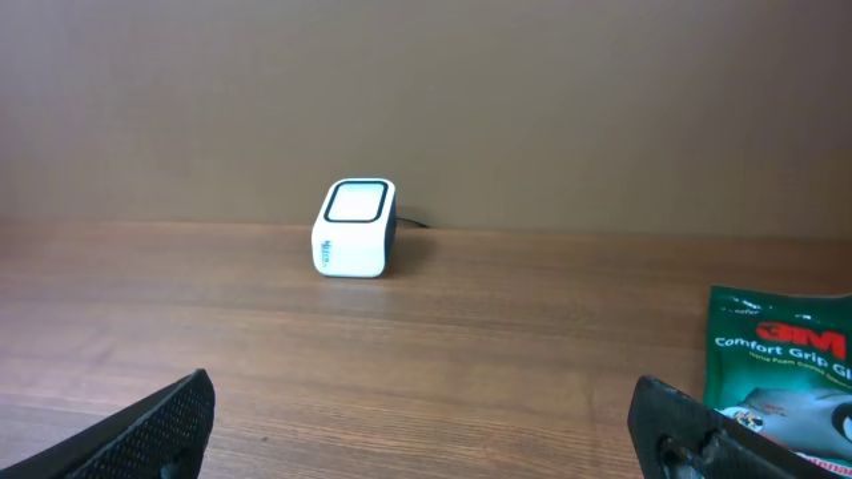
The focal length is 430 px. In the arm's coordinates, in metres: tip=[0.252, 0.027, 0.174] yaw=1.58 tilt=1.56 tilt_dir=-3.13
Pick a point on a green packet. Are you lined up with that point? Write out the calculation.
Green packet: pixel (786, 373)
Spot straight below the gripper: below the picture
Offset right in the picture ≈ 0.270 m
Offset up in the picture ≈ 0.185 m
Picture right, in the arm's axes = (cos(yaw), sin(yaw)) = (cos(1.58), sin(1.58)) = (-0.009, 1.000)
Picture up, in the arm's axes = (-sin(yaw), cos(yaw)) = (-1.000, -0.009)
Move = offset right · picture right + offset up · picture up = 0.270 · (-0.009, 1.000) + 0.185 · (-1.000, -0.009) = (-0.187, 0.268) m
Goal = tip + move = (0.252, 0.027) + (-0.187, 0.268) = (0.065, 0.295) m
Length of the move = √((-0.187)² + 0.268²) = 0.327 m
Lined up (within 0.02 m)? 0.327 ≥ 0.02, so no
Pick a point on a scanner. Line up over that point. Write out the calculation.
Scanner: pixel (354, 229)
Spot straight below the gripper: below the picture
Offset right in the picture ≈ -0.087 m
Offset up in the picture ≈ 0.393 m
Picture right, in the arm's axes = (cos(yaw), sin(yaw)) = (cos(1.58), sin(1.58)) = (-0.009, 1.000)
Picture up, in the arm's axes = (-sin(yaw), cos(yaw)) = (-1.000, -0.009)
Move = offset right · picture right + offset up · picture up = -0.087 · (-0.009, 1.000) + 0.393 · (-1.000, -0.009) = (-0.392, -0.091) m
Goal = tip + move = (0.252, 0.027) + (-0.392, -0.091) = (-0.140, -0.064) m
Length of the move = √((-0.392)² + (-0.091)²) = 0.402 m
Already lined up (within 0.02 m)? 0.402 ≥ 0.02, so no
